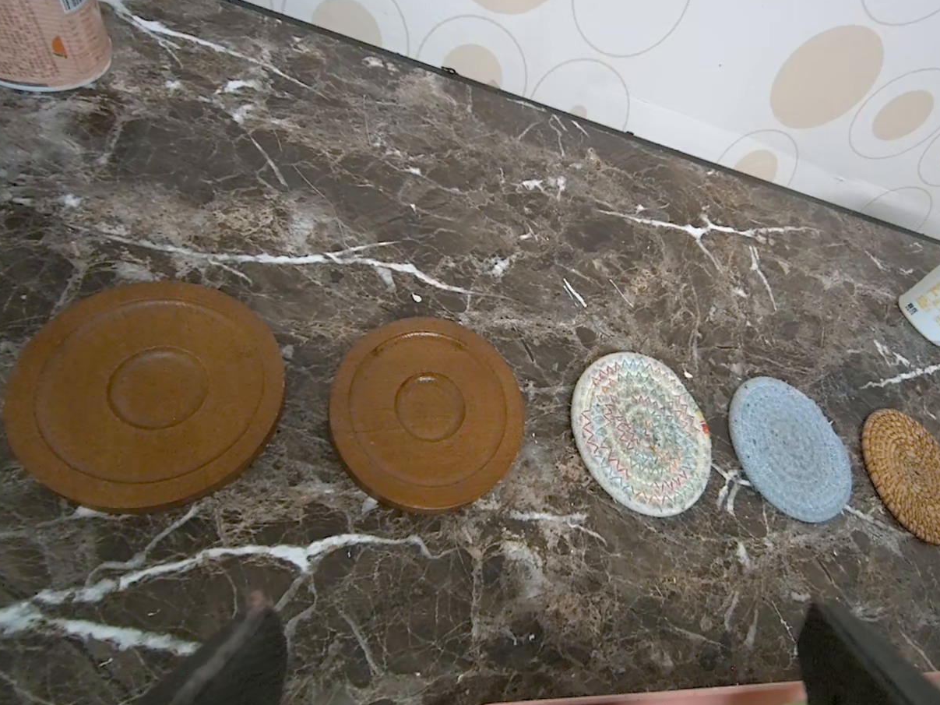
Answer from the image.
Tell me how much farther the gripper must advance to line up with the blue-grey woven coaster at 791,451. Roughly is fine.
0.25 m more.

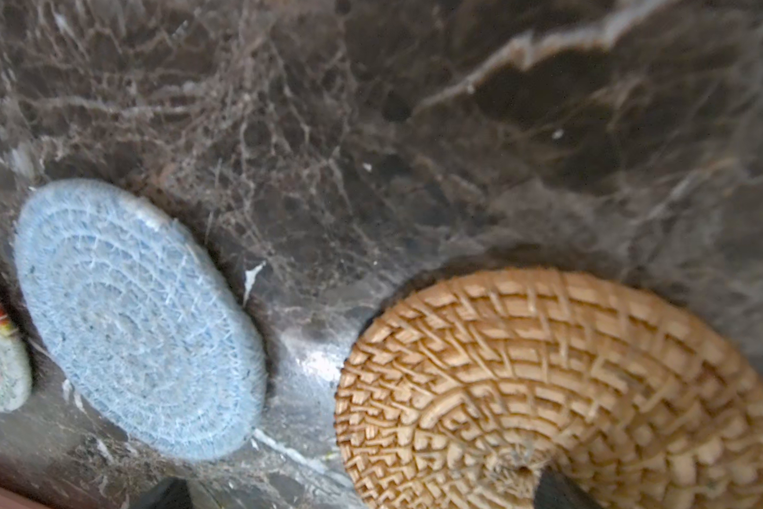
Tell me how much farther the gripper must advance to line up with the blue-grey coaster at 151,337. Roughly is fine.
0.04 m more.

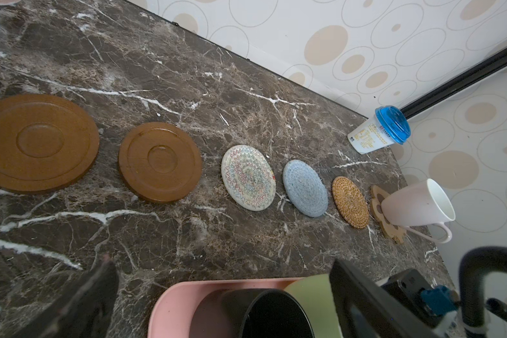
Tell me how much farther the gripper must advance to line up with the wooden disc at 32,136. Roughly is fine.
0.15 m more.

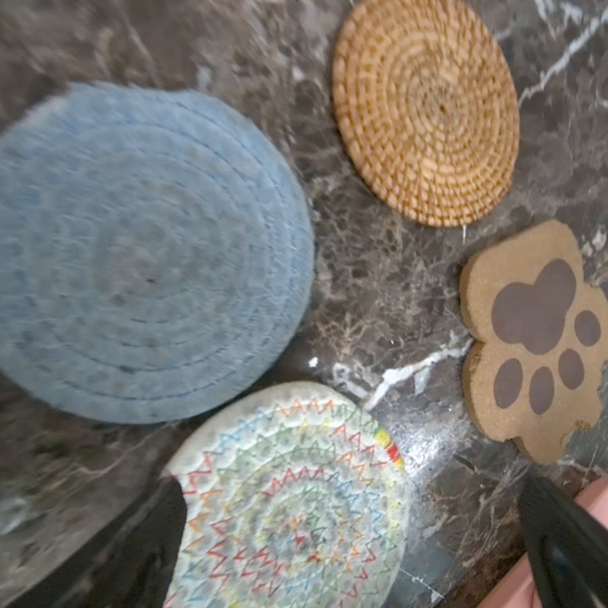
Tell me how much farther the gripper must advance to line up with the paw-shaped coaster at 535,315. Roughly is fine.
0.10 m more.

